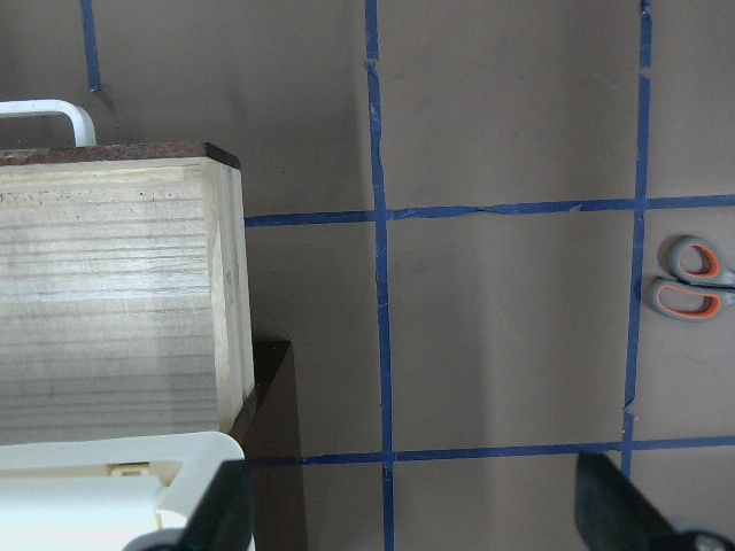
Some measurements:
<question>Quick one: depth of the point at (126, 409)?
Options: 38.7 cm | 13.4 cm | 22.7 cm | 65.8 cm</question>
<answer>38.7 cm</answer>
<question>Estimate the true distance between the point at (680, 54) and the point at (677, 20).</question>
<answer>2.9 cm</answer>
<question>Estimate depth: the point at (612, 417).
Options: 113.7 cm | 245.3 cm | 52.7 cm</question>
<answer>52.7 cm</answer>
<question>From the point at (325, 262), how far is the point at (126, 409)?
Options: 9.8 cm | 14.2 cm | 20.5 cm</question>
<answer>20.5 cm</answer>
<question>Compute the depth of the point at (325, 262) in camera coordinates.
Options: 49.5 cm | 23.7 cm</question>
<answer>49.5 cm</answer>
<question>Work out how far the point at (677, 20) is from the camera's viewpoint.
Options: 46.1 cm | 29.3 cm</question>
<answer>46.1 cm</answer>
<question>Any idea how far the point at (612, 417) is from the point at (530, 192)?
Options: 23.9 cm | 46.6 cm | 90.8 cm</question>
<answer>23.9 cm</answer>
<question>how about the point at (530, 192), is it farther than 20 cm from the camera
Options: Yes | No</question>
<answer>Yes</answer>
